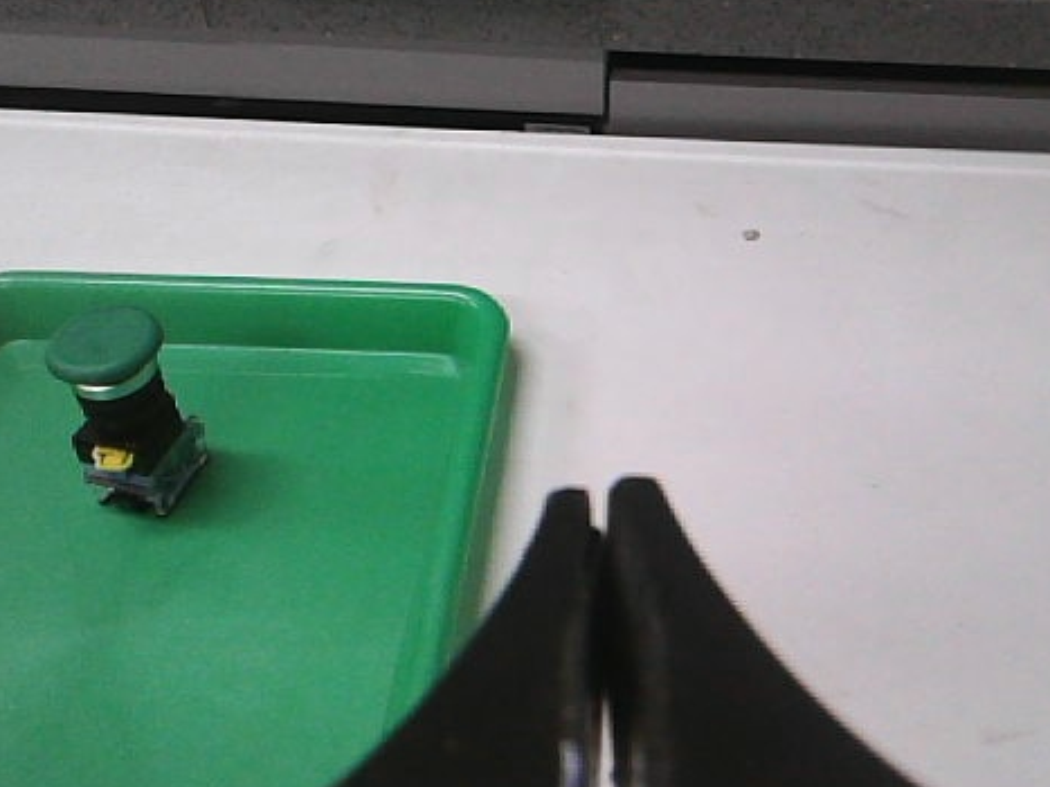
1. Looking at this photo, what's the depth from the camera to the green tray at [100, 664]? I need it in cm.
About 38cm from the camera.
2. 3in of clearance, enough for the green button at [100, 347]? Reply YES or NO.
YES
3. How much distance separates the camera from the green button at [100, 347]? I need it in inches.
The depth is 15in.
